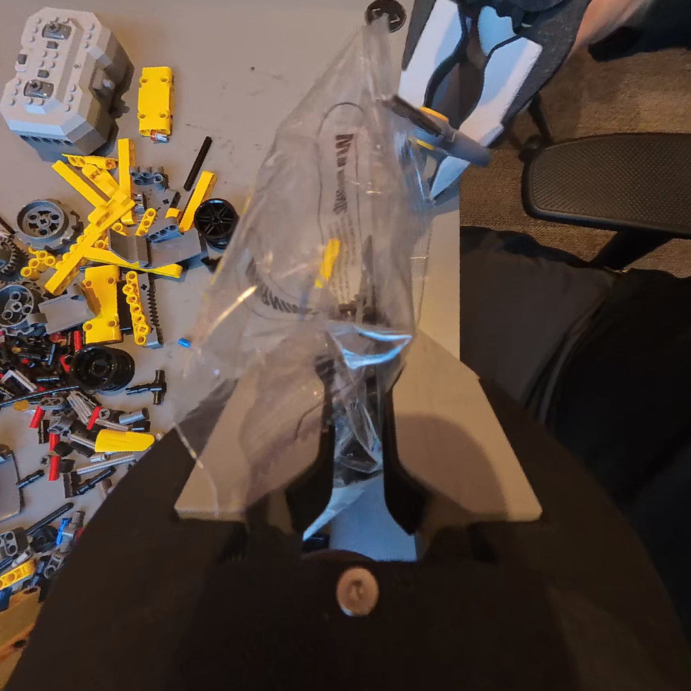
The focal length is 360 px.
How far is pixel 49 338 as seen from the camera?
0.267 m

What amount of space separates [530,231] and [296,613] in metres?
1.125

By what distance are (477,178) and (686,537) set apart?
101.0 centimetres

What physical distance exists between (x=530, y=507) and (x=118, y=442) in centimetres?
26.3

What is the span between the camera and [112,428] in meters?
0.254

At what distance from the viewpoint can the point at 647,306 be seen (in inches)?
11.60

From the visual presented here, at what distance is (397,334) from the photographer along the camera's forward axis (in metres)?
0.085

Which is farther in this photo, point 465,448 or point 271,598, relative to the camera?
point 465,448

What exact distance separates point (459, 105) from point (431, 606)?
33.9 cm

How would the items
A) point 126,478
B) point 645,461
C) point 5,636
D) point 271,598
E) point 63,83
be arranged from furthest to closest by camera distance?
point 63,83 → point 645,461 → point 5,636 → point 126,478 → point 271,598

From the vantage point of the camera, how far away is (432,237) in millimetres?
268

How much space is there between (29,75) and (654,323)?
50.1cm

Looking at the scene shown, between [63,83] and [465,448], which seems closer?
[465,448]

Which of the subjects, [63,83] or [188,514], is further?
[63,83]

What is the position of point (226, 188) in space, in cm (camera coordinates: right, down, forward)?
(-9.2, -12.3, 28.3)

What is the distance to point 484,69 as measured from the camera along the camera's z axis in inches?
8.34

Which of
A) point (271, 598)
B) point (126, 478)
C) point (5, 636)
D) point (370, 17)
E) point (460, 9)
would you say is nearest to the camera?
point (271, 598)

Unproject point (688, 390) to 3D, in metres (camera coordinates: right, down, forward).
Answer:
(0.224, 0.029, 0.221)

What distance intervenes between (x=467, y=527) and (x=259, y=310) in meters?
0.066

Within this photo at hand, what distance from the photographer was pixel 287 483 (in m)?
0.069

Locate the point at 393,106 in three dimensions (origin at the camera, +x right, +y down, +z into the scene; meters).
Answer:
(0.028, -0.136, 0.202)

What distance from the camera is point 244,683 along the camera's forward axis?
0.043 meters

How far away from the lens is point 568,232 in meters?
0.970
